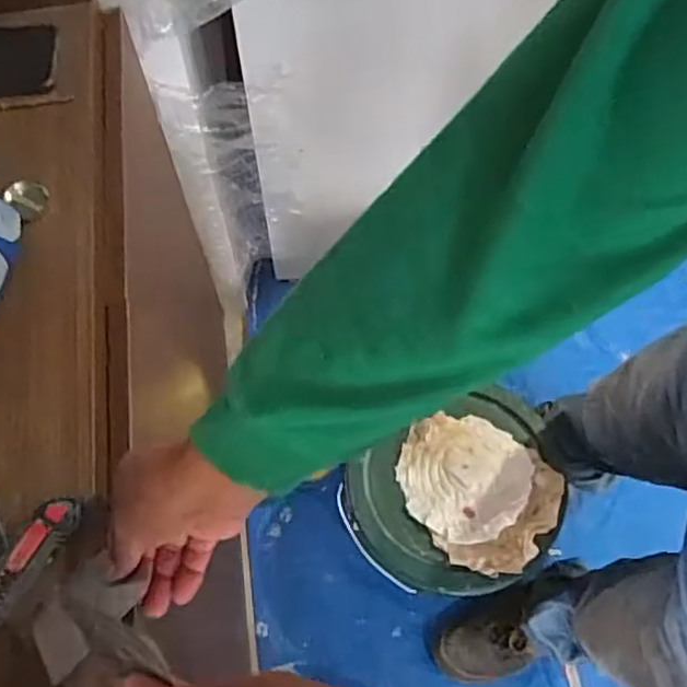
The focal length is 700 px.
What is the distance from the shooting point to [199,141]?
3.135 feet

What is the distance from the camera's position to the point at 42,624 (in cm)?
45.5

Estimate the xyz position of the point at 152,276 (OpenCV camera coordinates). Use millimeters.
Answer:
(-297, -103, 1061)

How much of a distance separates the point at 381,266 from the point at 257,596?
1021 millimetres

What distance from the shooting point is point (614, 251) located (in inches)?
11.21

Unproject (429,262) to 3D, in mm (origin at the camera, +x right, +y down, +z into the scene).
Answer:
(36, -35, 307)

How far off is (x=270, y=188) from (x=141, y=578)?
0.801 meters

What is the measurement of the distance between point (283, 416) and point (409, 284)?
9.7 centimetres

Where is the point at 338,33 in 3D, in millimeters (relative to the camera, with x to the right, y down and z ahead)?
(-9, -380, 875)

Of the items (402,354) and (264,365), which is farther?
(264,365)

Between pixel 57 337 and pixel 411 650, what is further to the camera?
pixel 411 650

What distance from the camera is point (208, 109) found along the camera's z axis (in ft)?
3.008

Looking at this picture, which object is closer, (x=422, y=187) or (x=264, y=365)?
(x=422, y=187)

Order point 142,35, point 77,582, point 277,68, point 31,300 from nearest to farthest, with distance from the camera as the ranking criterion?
point 77,582
point 31,300
point 142,35
point 277,68

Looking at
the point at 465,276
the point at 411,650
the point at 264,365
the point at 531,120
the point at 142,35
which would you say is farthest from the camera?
the point at 411,650

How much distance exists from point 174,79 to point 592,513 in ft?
3.367

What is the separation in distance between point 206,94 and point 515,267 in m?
0.711

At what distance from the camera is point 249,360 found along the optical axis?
0.366 m

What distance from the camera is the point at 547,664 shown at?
3.887 ft

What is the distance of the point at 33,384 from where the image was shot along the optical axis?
0.567 metres

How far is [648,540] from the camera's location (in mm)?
1275

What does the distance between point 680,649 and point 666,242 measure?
1.361 ft

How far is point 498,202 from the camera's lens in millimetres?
283
